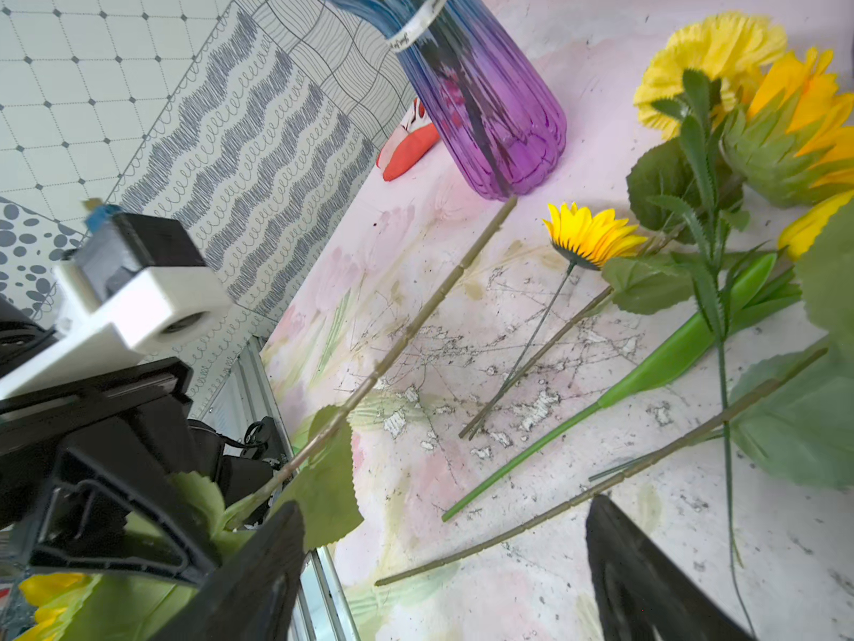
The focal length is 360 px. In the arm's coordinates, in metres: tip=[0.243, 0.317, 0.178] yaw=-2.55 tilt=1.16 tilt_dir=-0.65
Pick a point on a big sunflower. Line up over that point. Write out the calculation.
Big sunflower: pixel (802, 158)
Spot straight below the gripper: (613, 547)
Offset right in the image ≈ 0.143 m
Offset up in the image ≈ 0.148 m
Image right, in the arm's axes = (cos(yaw), sin(yaw)) = (cos(-2.55), sin(-2.55)) = (-0.830, -0.558)
Image up, in the arm's axes = (-sin(yaw), cos(yaw)) = (0.558, -0.830)
Move = offset right · image right + offset up · image up = 0.143 · (-0.830, -0.558) + 0.148 · (0.558, -0.830) = (-0.036, -0.203) m
Target = tip + move = (0.243, 0.317) + (-0.036, -0.203) = (0.207, 0.114) m
Length of the move = √((-0.036)² + (-0.203)²) = 0.206 m
Lined up already (within 0.02 m)? 0.206 ≥ 0.02, so no
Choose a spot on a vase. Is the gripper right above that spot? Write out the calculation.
Vase: pixel (482, 90)
Spot straight below the gripper: (613, 547)
Offset right in the image ≈ 0.004 m
Offset up in the image ≈ 0.275 m
Image right, in the arm's axes = (cos(yaw), sin(yaw)) = (cos(-2.55), sin(-2.55)) = (-0.830, -0.558)
Image up, in the arm's axes = (-sin(yaw), cos(yaw)) = (0.558, -0.830)
Move = offset right · image right + offset up · image up = 0.004 · (-0.830, -0.558) + 0.275 · (0.558, -0.830) = (0.150, -0.230) m
Target = tip + move = (0.243, 0.317) + (0.150, -0.230) = (0.393, 0.087) m
Length of the move = √(0.150² + (-0.230)²) = 0.275 m
Lined up (within 0.02 m)? 0.275 ≥ 0.02, so no
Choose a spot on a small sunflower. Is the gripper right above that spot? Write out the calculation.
Small sunflower: pixel (588, 239)
Spot straight below the gripper: (613, 547)
Offset right in the image ≈ 0.039 m (measured in the arm's xy plane; from this camera angle, the point appears left of the landing spot)
Offset up in the image ≈ 0.167 m
Image right, in the arm's axes = (cos(yaw), sin(yaw)) = (cos(-2.55), sin(-2.55)) = (-0.830, -0.558)
Image up, in the arm's axes = (-sin(yaw), cos(yaw)) = (0.558, -0.830)
Move = offset right · image right + offset up · image up = 0.039 · (-0.830, -0.558) + 0.167 · (0.558, -0.830) = (0.061, -0.160) m
Target = tip + move = (0.243, 0.317) + (0.061, -0.160) = (0.304, 0.157) m
Length of the move = √(0.061² + (-0.160)²) = 0.171 m
Lined up (within 0.02 m)? 0.171 ≥ 0.02, so no
